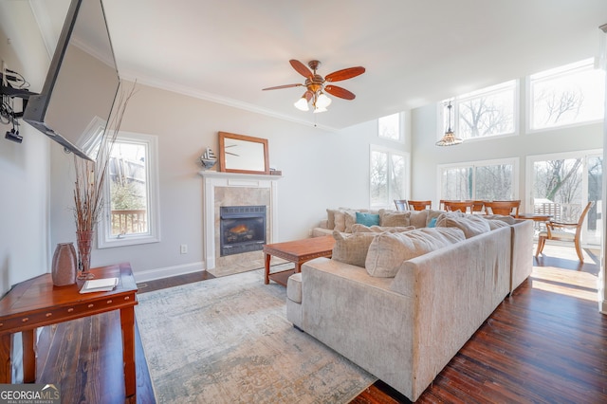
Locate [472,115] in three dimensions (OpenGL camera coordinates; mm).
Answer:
(4548, 2331, -6625)

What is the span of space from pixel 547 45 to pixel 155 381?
452 cm

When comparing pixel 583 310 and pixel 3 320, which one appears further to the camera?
pixel 583 310

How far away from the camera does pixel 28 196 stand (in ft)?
6.23

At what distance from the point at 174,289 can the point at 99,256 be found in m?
1.00

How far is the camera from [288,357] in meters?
1.75

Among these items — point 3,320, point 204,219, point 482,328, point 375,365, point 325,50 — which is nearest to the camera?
point 3,320

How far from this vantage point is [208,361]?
1.72 meters

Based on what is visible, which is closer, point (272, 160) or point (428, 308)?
point (428, 308)

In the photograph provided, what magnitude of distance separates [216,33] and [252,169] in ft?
7.16

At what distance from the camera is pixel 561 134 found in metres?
5.25

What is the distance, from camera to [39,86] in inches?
73.9

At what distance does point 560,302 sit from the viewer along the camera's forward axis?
2604mm

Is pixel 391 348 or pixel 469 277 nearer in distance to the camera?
pixel 391 348

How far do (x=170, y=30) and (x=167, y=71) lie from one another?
0.91m

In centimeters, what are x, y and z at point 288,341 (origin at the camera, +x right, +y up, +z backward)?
(-12, -109, -193)

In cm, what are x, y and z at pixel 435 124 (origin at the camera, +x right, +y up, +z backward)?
(389, 227, -724)

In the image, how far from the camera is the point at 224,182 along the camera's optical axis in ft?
13.0

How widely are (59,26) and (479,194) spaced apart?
8149mm

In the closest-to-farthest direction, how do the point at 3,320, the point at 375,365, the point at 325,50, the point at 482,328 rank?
the point at 3,320 < the point at 375,365 < the point at 482,328 < the point at 325,50

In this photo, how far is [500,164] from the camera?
611cm

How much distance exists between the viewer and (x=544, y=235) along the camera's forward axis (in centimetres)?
417

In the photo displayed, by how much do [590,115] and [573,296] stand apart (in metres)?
4.50
